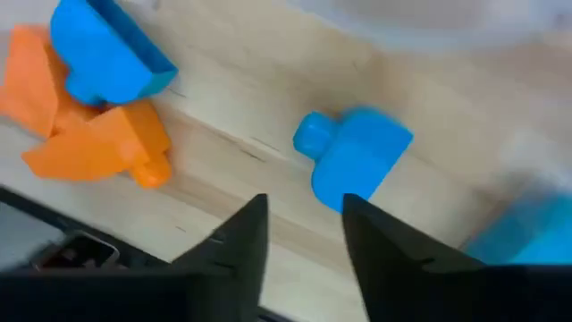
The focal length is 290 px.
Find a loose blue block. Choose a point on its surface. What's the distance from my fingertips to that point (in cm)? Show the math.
Where the fingertips would meet: at (313, 208), depth ≈ 10.9 cm
Loose blue block: at (357, 158), depth ≈ 16.7 cm
Ahead = object depth − fingertip depth = 16.7 − 10.9 = 5.8 cm
Right of the fingertips ≈ 3.1 cm
Down from the fingertips ≈ -1.9 cm
Straight-line distance = √(ahead² + right² + down²) = √(5.8² + 3.1² + (-1.9)²) = 6.8 cm
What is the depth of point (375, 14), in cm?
16.6
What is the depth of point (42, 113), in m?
0.192
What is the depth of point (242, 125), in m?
0.204
